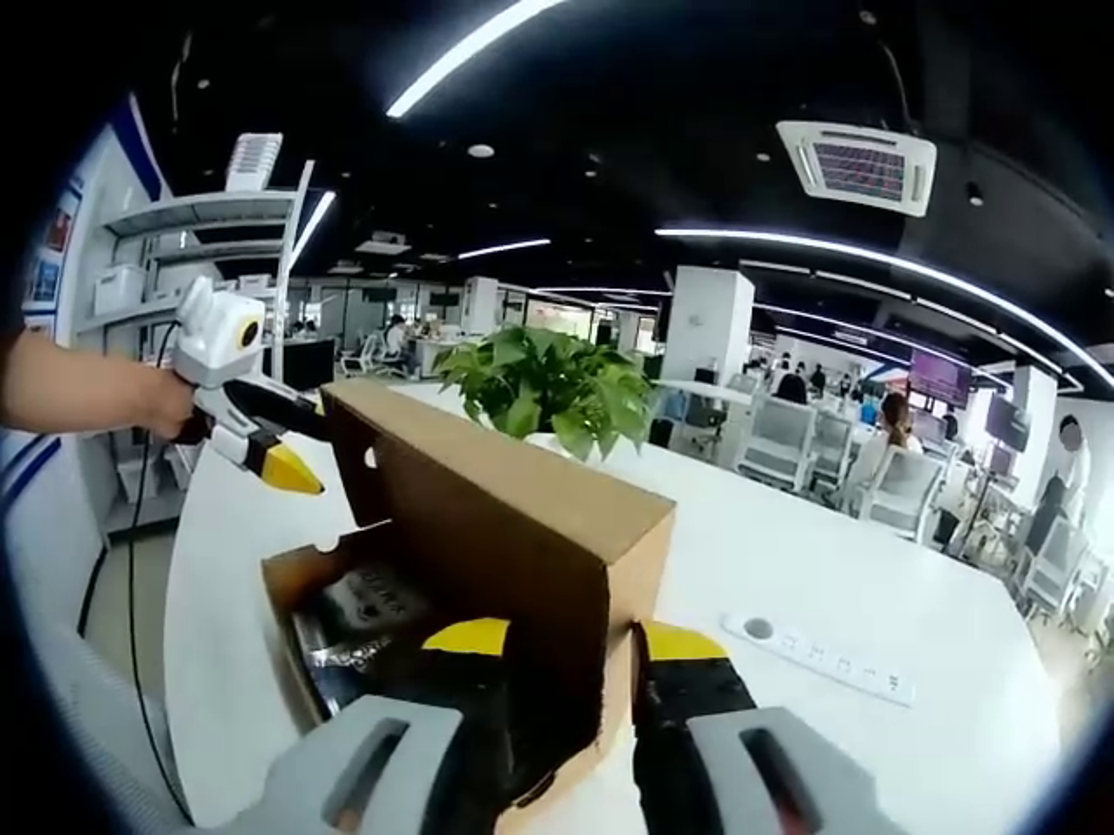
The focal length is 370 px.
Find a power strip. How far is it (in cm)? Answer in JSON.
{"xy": [818, 658], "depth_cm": 31.1}
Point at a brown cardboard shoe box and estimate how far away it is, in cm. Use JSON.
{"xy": [288, 583], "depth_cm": 25.6}
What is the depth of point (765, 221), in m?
2.88
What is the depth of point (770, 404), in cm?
210.0
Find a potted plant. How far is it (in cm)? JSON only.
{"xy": [549, 392], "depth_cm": 57.7}
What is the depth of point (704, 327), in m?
5.18
